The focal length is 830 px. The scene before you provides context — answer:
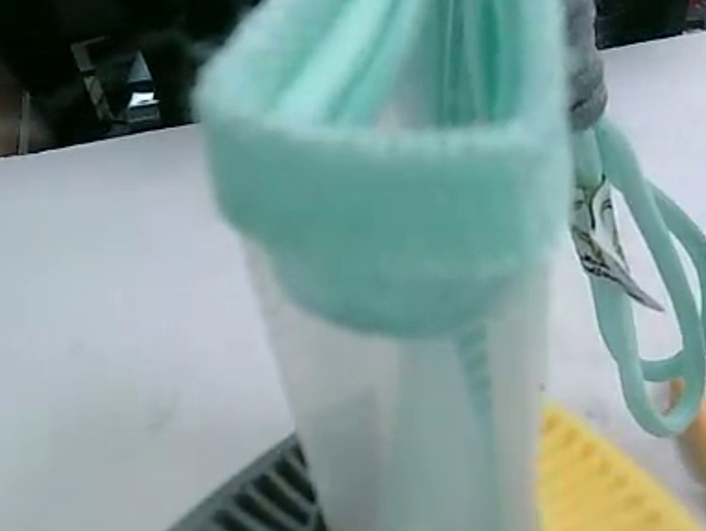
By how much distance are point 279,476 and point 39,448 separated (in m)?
0.231

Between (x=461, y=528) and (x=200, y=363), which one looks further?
(x=200, y=363)

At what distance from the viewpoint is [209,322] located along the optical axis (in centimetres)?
35.6

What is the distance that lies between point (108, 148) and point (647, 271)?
29.5 centimetres

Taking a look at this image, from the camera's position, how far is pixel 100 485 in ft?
0.986

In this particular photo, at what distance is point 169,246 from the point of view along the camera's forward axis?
1.307ft

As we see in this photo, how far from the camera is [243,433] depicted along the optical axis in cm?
30.9

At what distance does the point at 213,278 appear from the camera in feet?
1.237

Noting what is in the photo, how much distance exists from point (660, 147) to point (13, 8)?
1219mm

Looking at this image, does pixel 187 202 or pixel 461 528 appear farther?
pixel 187 202

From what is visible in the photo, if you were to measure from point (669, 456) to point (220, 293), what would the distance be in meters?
0.196

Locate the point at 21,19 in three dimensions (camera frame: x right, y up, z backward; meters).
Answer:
(-0.519, 0.387, -1.376)

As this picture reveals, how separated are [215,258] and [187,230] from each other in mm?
28

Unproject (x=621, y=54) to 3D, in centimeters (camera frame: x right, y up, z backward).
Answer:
(15.9, 12.5, -48.4)

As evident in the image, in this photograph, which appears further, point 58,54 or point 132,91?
point 58,54

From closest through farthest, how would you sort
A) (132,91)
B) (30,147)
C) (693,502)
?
(693,502), (132,91), (30,147)

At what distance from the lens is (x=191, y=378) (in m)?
0.333

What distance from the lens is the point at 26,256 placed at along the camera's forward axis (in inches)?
16.00

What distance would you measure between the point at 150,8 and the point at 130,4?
0.043 feet

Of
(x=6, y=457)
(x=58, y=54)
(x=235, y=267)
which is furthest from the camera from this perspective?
(x=58, y=54)

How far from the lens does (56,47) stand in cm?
149.9

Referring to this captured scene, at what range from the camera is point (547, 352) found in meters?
0.317

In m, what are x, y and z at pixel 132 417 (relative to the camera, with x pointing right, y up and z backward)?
(-0.082, -0.057, -0.322)
